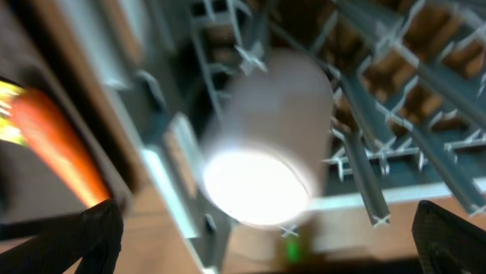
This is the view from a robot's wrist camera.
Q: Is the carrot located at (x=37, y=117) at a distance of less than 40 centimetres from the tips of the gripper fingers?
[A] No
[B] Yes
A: B
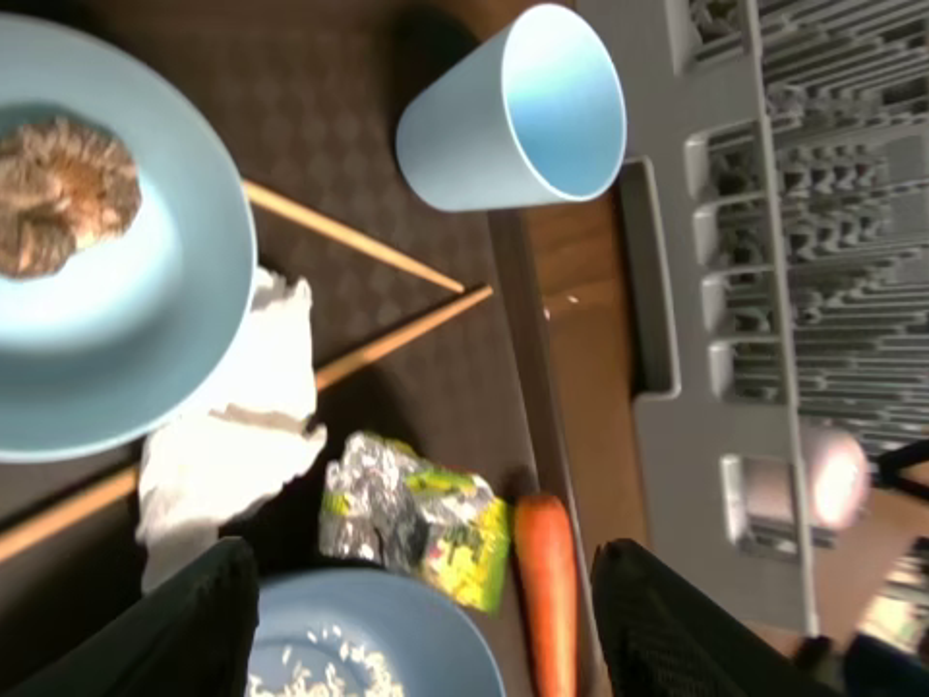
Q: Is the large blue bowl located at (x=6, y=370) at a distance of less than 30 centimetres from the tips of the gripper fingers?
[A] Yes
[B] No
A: A
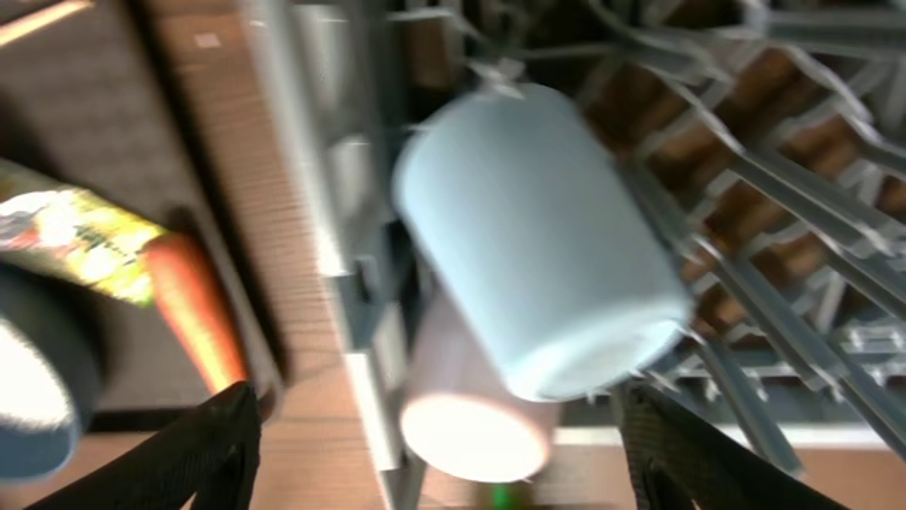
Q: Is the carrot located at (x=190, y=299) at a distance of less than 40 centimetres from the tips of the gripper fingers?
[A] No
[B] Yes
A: B
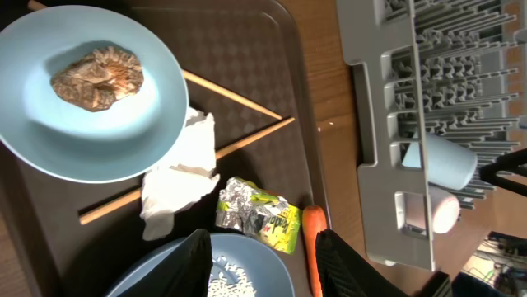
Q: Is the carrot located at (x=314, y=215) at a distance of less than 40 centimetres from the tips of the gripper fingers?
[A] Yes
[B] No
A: A
